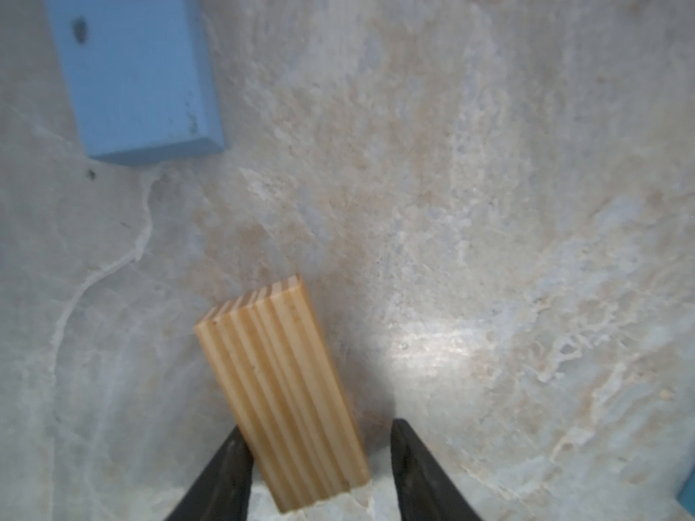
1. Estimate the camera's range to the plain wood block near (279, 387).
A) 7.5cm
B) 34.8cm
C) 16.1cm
A)
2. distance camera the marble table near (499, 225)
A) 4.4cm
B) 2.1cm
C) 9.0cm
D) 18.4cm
C)
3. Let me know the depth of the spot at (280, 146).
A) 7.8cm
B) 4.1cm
A)
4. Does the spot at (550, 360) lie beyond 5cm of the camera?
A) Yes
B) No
A)
